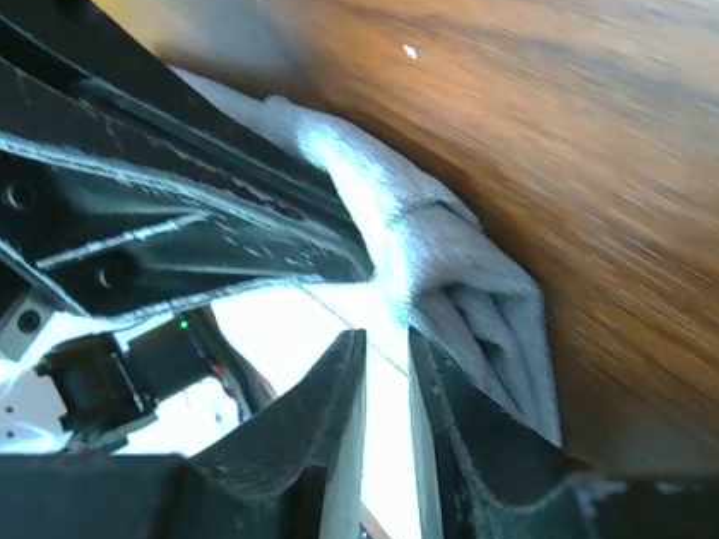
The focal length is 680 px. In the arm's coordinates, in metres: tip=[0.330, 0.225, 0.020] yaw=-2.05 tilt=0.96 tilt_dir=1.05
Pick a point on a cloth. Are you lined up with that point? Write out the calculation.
Cloth: pixel (445, 281)
Going straight down, the gripper lands at: (435, 312)
Error right in the image ≈ 0.017 m
Error up in the image ≈ 0.036 m
Image right, in the arm's axes = (cos(yaw), sin(yaw)) = (cos(-2.05), sin(-2.05)) = (-0.461, -0.887)
Image up, in the arm's axes = (-sin(yaw), cos(yaw)) = (0.887, -0.461)
Move = error right · image right + error up · image up = 0.017 · (-0.461, -0.887) + 0.036 · (0.887, -0.461) = (0.024, -0.032) m
New position = tip + move = (0.330, 0.225) + (0.024, -0.032) = (0.354, 0.193) m
Distance to move = √(0.024² + (-0.032)²) = 0.040 m
Lined up (within 0.02 m)? 0.040 ≥ 0.02, so no
